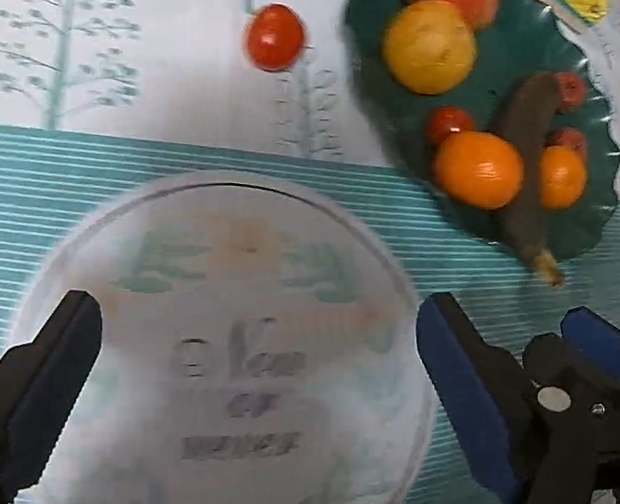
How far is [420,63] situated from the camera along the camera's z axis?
0.24 metres

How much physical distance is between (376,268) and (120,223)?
12.6 centimetres

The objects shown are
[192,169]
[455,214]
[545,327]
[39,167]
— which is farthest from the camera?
[545,327]

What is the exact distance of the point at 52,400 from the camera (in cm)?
8.3

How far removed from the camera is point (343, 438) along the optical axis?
21.7 centimetres

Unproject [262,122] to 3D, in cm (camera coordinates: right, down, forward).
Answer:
(-2.4, -6.5, 23.6)

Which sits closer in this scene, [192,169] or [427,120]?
[192,169]

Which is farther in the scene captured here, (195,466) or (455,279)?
(455,279)

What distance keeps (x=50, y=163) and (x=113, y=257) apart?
0.172ft

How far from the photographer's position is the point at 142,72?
217 mm

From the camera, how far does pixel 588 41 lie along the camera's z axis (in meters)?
0.40

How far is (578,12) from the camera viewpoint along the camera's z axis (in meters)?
0.37

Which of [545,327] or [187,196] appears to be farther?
[545,327]

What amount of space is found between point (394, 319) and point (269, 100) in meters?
0.13

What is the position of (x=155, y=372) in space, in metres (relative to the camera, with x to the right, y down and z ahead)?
(-0.063, 0.052, 0.192)

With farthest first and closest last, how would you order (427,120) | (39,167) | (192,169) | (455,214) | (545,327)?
(545,327), (427,120), (455,214), (192,169), (39,167)

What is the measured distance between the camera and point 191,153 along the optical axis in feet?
0.71

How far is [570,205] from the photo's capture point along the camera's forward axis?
0.28 meters

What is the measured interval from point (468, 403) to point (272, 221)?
0.494ft

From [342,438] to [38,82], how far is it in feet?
0.73

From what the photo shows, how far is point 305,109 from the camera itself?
9.76 inches

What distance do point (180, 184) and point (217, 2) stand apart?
11.4 centimetres

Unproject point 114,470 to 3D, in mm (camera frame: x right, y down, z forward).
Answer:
(-77, 95, 176)
